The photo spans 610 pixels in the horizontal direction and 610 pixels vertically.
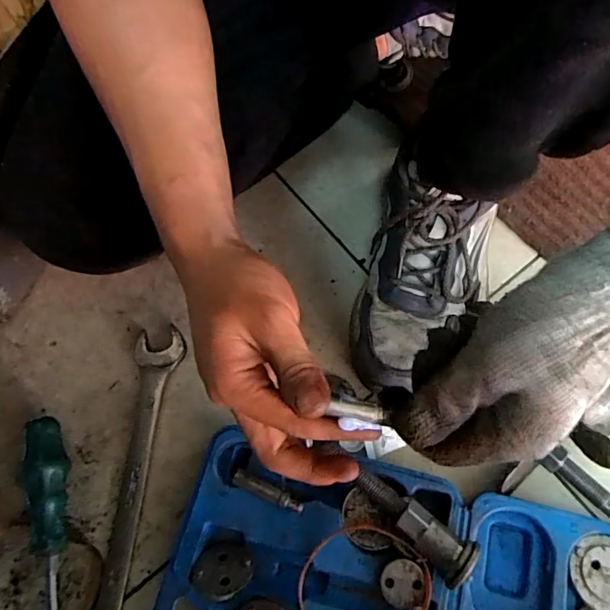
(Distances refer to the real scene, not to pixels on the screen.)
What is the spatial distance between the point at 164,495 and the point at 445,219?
307mm

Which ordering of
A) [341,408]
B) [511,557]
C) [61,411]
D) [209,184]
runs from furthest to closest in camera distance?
1. [61,411]
2. [511,557]
3. [209,184]
4. [341,408]

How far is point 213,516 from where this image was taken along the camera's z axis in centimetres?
36.6

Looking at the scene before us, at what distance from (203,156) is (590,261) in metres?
0.22

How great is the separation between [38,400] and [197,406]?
0.13 metres

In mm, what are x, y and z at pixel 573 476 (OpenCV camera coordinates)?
(200, 128, 355)

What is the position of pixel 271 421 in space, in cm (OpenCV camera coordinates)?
(-1.6, 5.8, 25.1)

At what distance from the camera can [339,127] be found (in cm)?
52.3

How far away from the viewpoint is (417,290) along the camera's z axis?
39.0cm

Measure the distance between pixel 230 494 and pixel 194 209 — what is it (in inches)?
8.27

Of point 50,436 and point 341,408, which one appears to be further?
point 50,436

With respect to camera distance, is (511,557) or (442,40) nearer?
(511,557)

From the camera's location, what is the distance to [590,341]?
209 millimetres

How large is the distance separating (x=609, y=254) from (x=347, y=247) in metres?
0.28

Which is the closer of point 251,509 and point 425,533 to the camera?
point 425,533

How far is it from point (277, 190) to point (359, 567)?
343 mm

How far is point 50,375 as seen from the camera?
440mm

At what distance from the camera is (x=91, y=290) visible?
0.47 meters

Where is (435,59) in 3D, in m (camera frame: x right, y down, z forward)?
(0.147, -0.275, 0.539)

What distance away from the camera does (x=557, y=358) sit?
21.1 cm

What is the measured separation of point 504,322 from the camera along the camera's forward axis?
22.2cm

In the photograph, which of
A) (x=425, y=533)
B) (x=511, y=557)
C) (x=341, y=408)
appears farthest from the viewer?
(x=511, y=557)

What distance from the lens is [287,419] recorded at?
251 millimetres
